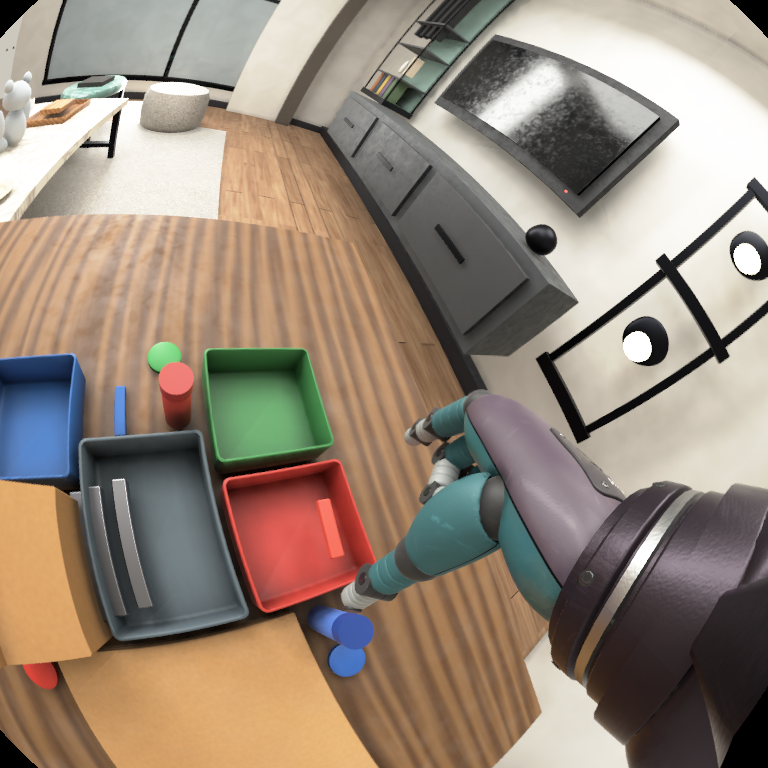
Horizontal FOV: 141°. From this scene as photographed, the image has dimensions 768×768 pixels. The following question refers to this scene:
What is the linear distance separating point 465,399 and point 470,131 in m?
2.603

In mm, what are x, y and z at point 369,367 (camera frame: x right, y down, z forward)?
(-23, -26, 497)

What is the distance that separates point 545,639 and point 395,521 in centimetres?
183.2

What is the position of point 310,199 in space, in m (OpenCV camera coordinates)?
(-0.614, -1.540, 2.238)

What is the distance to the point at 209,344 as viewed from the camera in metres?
0.360

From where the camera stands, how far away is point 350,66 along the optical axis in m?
2.663

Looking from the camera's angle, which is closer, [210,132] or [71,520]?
[71,520]

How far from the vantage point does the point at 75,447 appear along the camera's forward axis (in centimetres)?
18.7

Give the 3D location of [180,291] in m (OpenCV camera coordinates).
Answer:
(-0.293, -0.133, 0.368)

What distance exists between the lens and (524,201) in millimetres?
1566

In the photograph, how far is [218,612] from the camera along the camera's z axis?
0.691 ft

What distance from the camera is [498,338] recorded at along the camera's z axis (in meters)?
1.197

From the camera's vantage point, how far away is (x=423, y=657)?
288 mm

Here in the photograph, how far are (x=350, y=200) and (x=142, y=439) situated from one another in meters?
2.990

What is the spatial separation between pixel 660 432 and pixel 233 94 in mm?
5283

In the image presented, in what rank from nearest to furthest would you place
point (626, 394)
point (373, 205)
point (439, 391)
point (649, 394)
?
point (649, 394) → point (626, 394) → point (439, 391) → point (373, 205)

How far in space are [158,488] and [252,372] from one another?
0.186m

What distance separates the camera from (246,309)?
0.420m

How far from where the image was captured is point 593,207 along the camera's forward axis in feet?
4.062

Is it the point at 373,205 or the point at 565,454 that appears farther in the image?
the point at 373,205

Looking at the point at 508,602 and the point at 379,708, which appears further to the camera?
the point at 508,602

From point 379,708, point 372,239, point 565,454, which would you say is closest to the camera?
point 565,454

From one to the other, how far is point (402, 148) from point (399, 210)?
15.47 inches
